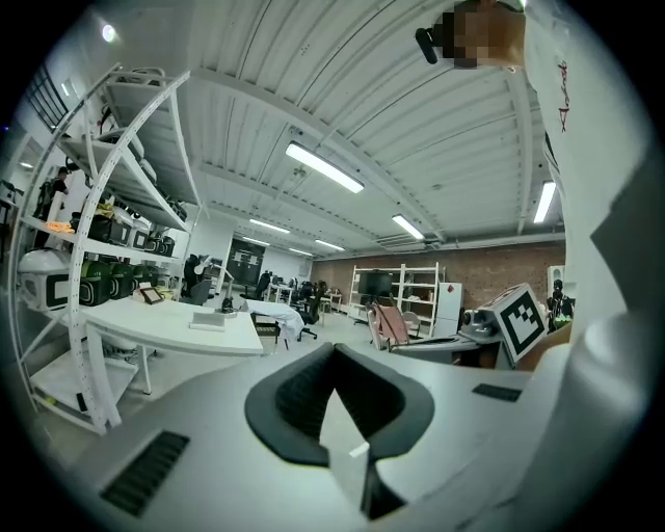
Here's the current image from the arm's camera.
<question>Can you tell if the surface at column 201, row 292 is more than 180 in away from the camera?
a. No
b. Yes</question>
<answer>a.</answer>
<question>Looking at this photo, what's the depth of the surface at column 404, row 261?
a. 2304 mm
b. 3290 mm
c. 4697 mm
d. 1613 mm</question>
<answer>c.</answer>
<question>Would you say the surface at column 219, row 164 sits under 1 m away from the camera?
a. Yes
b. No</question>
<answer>b.</answer>
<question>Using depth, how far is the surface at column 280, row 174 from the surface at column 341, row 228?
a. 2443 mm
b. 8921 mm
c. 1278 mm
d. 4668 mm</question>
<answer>a.</answer>
